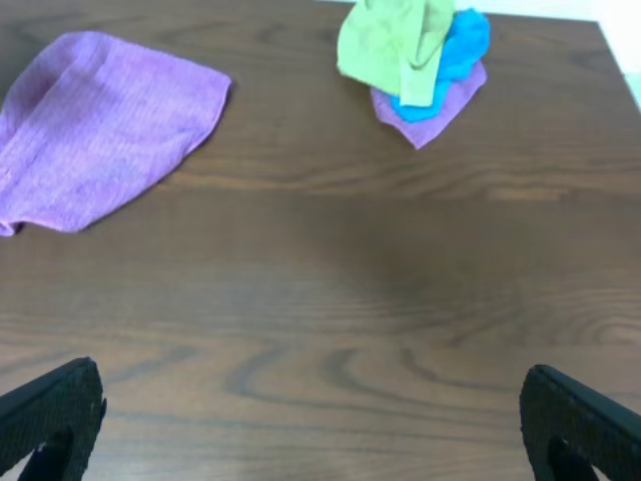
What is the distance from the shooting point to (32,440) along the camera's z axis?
0.236 feet

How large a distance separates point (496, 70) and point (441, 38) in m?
0.142

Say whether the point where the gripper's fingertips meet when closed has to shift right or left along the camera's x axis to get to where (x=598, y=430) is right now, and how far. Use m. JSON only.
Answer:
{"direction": "right", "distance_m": 0.049}

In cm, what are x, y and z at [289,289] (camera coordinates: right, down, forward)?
(-3.3, 5.1, 45.5)

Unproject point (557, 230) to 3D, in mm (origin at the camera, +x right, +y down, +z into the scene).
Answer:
(286, -12, 529)

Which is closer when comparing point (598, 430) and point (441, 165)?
point (598, 430)

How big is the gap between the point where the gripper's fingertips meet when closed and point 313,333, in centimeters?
34.8

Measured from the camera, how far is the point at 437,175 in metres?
0.542

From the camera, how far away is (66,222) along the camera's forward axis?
0.444 m

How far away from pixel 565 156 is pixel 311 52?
1.219ft

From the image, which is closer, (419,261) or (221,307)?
(221,307)

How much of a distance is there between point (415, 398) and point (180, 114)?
1.379 ft

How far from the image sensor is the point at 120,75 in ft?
1.757

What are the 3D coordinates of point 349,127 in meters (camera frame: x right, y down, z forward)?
(0.037, -0.145, 0.557)

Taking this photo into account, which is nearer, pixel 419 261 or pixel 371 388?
pixel 371 388

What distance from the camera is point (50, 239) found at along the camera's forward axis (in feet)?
1.458

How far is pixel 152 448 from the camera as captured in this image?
0.376 m

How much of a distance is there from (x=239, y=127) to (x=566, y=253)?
0.421 meters

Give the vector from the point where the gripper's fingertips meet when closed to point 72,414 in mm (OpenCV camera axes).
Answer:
(-46, 0, -11)

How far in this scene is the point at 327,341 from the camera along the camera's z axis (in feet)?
1.431

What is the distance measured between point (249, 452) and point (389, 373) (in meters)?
0.151

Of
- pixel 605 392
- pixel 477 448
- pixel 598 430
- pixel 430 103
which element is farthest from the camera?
pixel 430 103

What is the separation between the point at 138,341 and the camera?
1.354ft

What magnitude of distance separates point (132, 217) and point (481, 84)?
0.500 metres

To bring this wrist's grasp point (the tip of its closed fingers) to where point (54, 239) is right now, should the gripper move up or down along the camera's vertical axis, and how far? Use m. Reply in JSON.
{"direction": "up", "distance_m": 0.035}

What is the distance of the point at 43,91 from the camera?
19.80 inches

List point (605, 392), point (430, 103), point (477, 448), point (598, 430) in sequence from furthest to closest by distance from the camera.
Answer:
point (430, 103)
point (605, 392)
point (477, 448)
point (598, 430)
